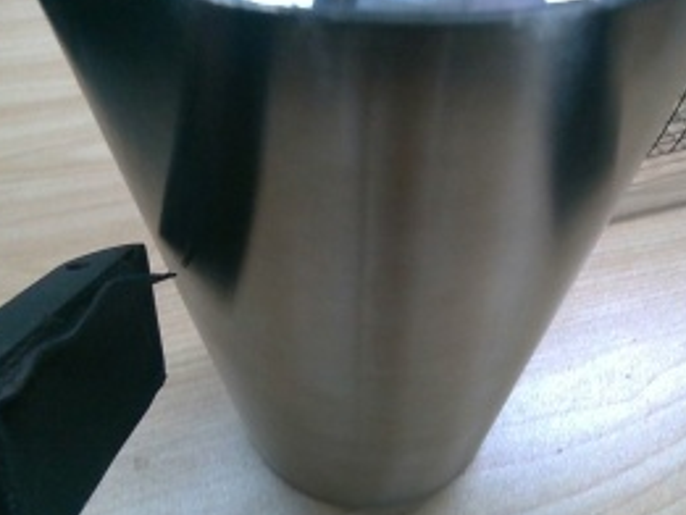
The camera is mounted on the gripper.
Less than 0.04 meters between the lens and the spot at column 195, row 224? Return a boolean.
false
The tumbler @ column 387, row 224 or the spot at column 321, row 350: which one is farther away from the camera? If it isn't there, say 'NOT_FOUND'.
The more distant is the spot at column 321, row 350.
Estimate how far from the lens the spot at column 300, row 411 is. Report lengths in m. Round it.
0.12 meters or so.
